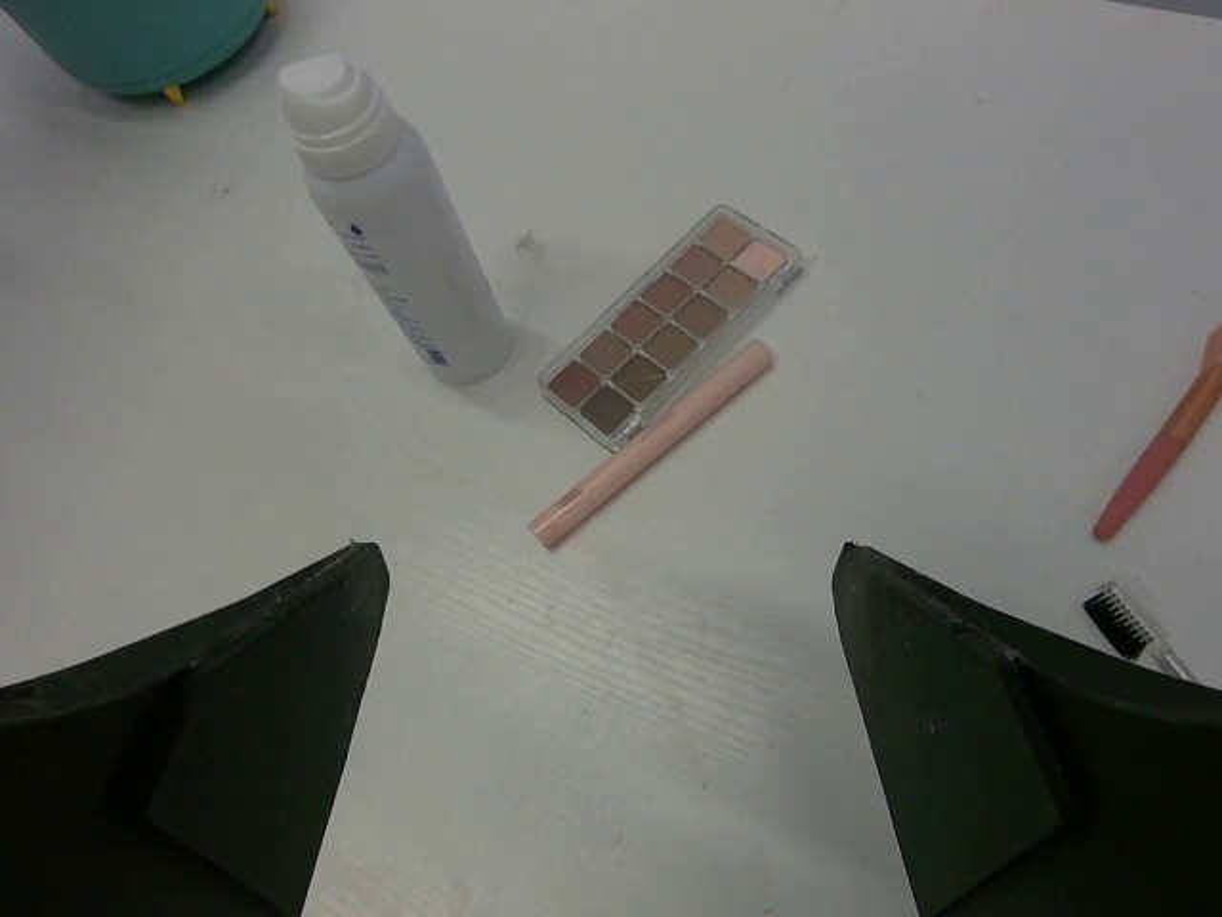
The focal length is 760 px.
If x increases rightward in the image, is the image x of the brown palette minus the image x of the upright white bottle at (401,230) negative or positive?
positive
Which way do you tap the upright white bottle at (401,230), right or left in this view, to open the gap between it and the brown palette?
left
